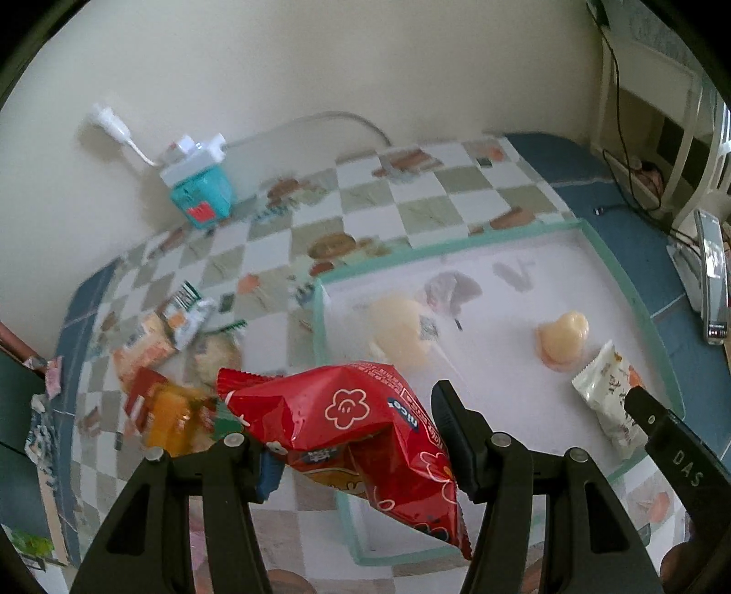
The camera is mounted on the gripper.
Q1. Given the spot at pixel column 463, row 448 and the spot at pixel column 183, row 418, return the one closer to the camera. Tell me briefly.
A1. That's the spot at pixel column 463, row 448.

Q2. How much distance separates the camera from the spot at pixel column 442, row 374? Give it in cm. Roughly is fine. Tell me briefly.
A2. I'd say 21 cm.

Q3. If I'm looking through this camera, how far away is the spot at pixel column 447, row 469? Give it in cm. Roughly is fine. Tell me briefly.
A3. Estimated at 7 cm.

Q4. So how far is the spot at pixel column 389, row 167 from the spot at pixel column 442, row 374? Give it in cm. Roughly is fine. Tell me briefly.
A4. About 30 cm apart.

